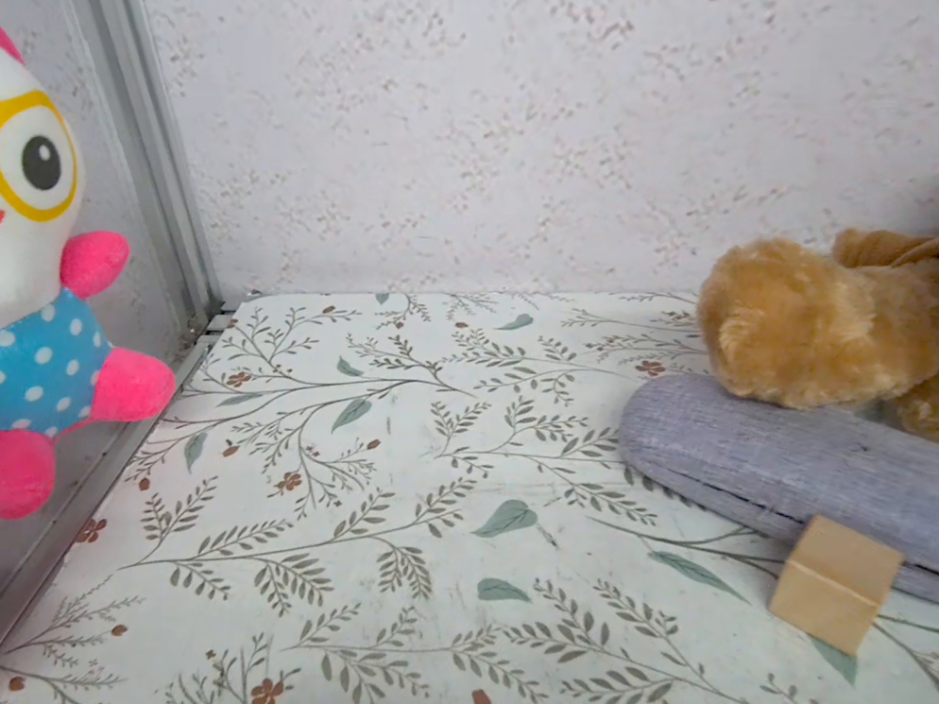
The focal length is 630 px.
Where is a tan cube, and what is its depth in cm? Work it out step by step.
Pixel: (841, 570)
Opposite edges: (809, 633), (859, 533)
Apparent size = √((859 − 809)² + (633 − 533)²) = 112 px
True size ≈ 3.8 cm
Depth = focal length × true size / apparent size = 630 × 3.8 / 112 = 21.4 cm
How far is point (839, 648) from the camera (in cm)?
22.7
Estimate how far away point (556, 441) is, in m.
0.33
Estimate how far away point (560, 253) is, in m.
0.45
